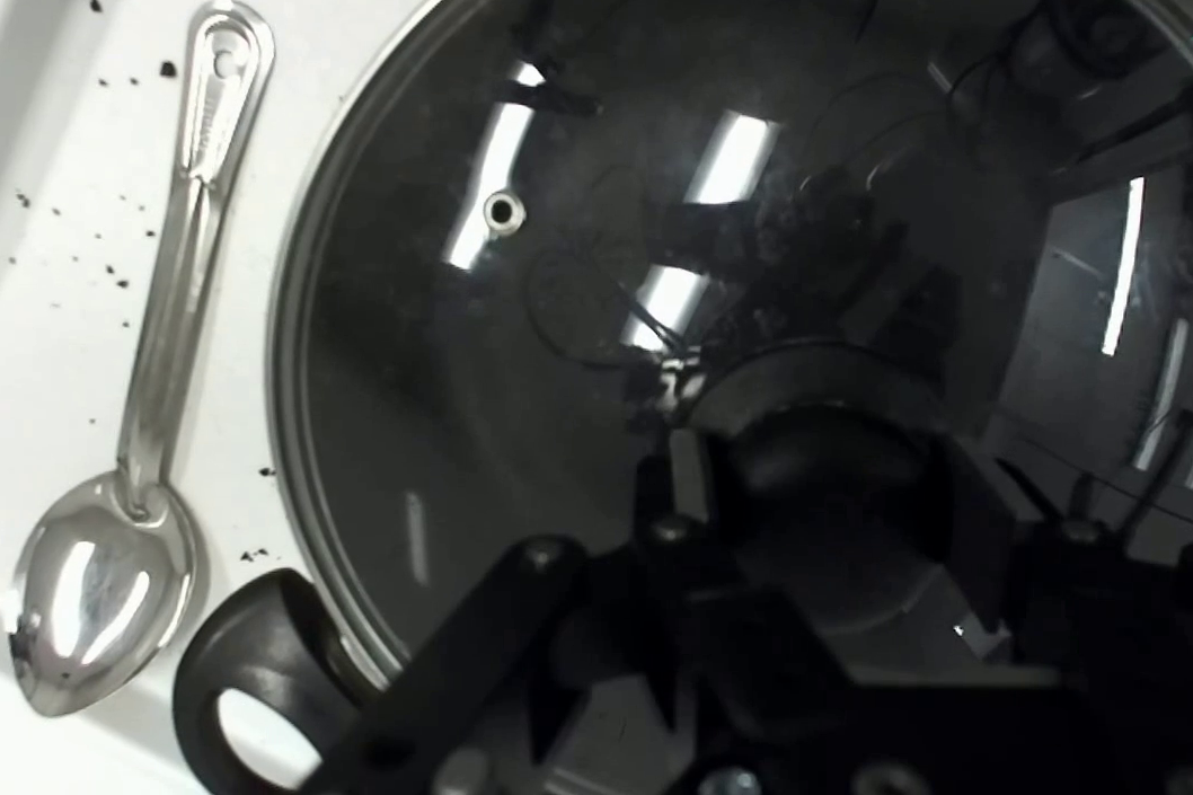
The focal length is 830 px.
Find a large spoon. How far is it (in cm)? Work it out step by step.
Location: (100, 591)
Opposite edges: (61, 714), (273, 53)
Span in the image = sqrt((273 - 61)^2 + (714 - 53)^2) = 694 px
True span ≈ 26.9 cm
Distance from the camera = focal length * true span / span in the image = 830 * 26.9 / 694 = 32.2 cm
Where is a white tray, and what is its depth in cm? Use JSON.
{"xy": [60, 140], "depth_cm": 30.6}
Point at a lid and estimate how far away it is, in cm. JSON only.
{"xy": [977, 185], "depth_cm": 20.5}
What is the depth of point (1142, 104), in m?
0.194
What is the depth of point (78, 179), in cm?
31.1
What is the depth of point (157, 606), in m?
0.331
